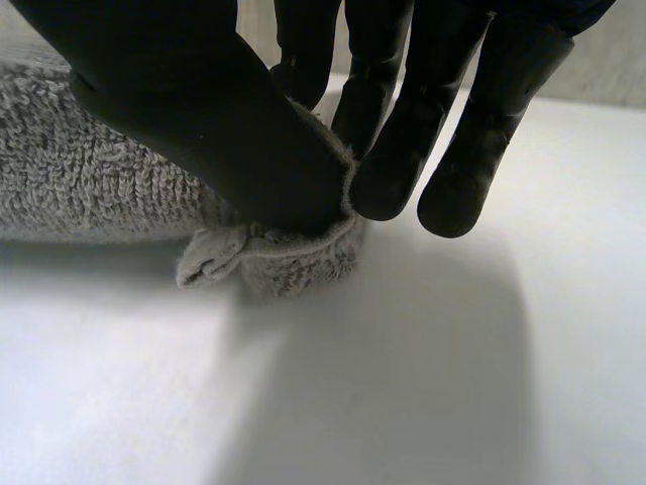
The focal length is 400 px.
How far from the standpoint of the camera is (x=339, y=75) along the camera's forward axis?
0.593 m

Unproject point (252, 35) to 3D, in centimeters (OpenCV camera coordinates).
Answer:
(-10.2, -31.3, 60.8)

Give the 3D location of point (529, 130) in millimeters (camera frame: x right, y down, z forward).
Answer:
(245, -126, 460)

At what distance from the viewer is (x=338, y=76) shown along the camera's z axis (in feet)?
1.928

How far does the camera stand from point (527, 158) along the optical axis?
1.352 feet

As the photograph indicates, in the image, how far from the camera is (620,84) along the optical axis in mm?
511

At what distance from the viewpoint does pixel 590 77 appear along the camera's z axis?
1.689ft

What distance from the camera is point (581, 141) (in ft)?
1.455

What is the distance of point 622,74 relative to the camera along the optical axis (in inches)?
19.87

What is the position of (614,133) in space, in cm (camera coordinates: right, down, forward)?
(34.5, -12.3, 46.0)

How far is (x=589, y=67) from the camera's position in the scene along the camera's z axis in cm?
51.0

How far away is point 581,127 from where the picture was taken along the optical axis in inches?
18.55
